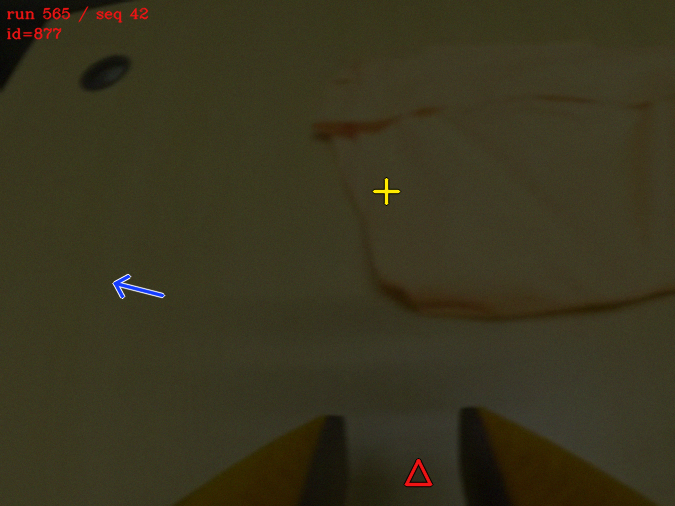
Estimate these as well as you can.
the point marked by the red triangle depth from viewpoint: 243mm
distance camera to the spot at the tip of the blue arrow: 333mm
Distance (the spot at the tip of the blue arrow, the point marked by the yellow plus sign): 199mm
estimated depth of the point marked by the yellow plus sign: 348mm
